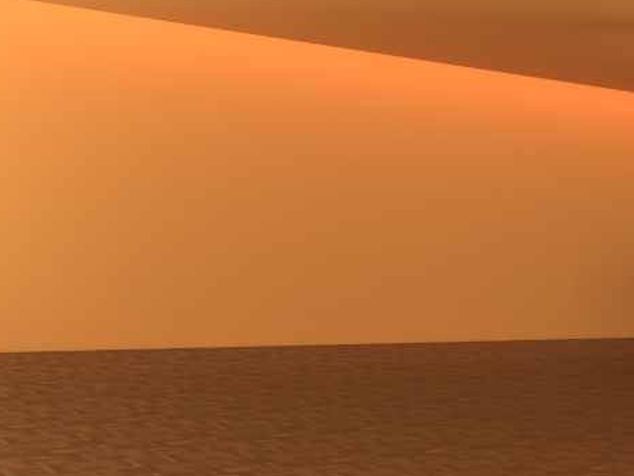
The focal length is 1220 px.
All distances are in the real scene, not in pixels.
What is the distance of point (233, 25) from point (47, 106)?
1048 millimetres

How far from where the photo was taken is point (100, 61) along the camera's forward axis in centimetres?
638

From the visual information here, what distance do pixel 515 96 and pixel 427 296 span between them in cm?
147

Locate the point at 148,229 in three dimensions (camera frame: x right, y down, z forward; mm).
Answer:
(-901, -46, 6607)

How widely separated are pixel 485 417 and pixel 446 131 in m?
2.85

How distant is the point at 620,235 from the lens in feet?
28.4

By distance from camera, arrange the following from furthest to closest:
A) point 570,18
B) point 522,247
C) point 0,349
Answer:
1. point 522,247
2. point 0,349
3. point 570,18

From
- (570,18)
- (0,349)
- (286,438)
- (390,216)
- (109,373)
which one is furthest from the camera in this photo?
(390,216)

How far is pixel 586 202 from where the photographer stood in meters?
8.43

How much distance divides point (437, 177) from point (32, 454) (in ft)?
13.5

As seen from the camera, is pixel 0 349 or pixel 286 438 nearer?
pixel 286 438

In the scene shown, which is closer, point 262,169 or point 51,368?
point 51,368

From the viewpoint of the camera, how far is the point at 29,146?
621cm

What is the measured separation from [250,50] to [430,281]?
1.92m

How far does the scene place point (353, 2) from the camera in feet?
16.4

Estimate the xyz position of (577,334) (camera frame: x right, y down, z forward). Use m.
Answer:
(1.82, 0.67, 8.47)

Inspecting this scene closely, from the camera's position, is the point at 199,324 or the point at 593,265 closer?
the point at 199,324

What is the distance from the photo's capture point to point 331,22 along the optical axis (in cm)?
568

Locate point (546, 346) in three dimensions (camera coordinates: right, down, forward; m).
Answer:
(1.50, 0.71, 7.92)

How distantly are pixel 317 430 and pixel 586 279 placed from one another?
4.20m

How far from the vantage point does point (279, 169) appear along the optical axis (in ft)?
23.1

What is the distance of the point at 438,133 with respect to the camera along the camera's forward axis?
7.65m

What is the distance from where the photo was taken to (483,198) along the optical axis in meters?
7.90
